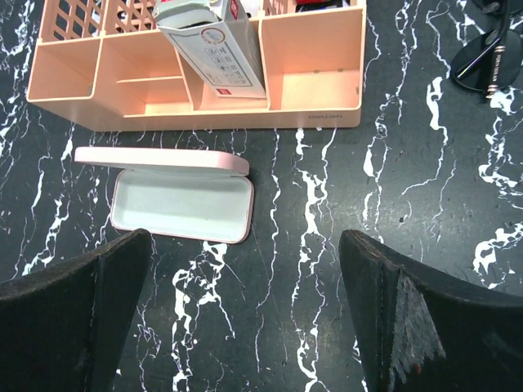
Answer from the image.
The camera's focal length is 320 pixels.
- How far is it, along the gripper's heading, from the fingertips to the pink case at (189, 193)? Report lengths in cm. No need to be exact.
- 15 cm
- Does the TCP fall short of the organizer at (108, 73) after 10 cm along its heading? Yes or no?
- yes
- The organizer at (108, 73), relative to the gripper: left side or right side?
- left
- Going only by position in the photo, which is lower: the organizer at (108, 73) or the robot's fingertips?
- the robot's fingertips
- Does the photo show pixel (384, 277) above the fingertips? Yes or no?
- no
